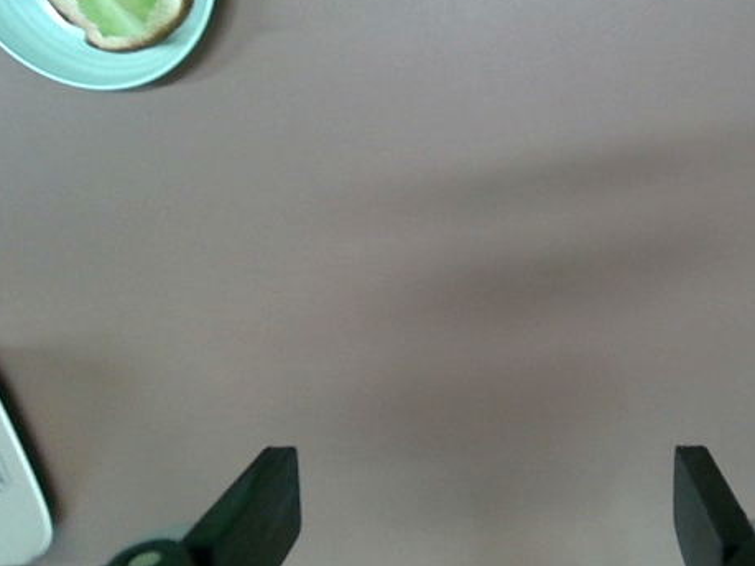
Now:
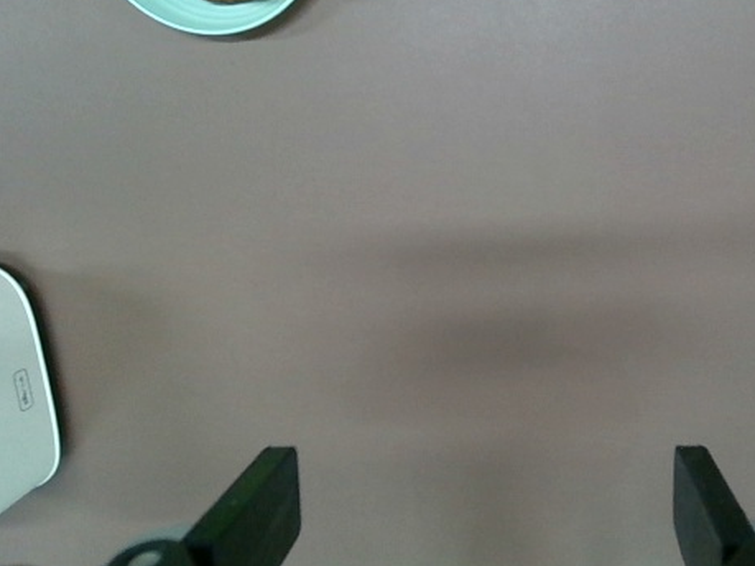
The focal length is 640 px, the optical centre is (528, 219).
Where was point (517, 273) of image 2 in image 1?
[482, 297]
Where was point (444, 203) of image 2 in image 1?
[395, 233]
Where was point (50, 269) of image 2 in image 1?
[5, 345]
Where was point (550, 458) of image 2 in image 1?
[543, 477]
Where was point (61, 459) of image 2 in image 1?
[54, 530]
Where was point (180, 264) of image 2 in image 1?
[135, 325]
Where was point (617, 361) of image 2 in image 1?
[600, 374]
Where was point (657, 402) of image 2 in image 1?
[647, 411]
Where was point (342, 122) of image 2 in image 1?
[275, 161]
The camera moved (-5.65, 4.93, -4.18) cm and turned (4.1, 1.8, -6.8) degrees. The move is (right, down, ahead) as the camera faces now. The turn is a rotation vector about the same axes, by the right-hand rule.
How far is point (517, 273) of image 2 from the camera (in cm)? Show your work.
Same point in image 1: (482, 297)
Lens distortion: small
Without the rotation = (482, 297) rotated by (-4.1, -1.8, 6.8) degrees = (449, 337)
Parallax in x = 449 - 517 = -68 px
Pixels from centre = 449 - 528 = -79 px
Depth = (focal length * move right - pixels from centre * move ahead) / parallax = (640 * (-5.65) - (-79) * (-4.18)) / (-68) = (-3616 - 330.22) / (-68) = -3946.22 / (-68) = 58.0 cm
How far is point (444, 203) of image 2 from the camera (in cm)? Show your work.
Same point in image 1: (395, 233)
Lens distortion: small
Without the rotation = (395, 233) rotated by (-4.1, -1.8, 6.8) degrees = (370, 262)
Parallax in x = 370 - 444 = -74 px
Pixels from centre = 370 - 528 = -158 px
Depth = (focal length * move right - pixels from centre * move ahead) / parallax = (640 * (-5.65) - (-158) * (-4.18)) / (-74) = (-3616 - 660.44) / (-74) = -4276.44 / (-74) = 57.8 cm
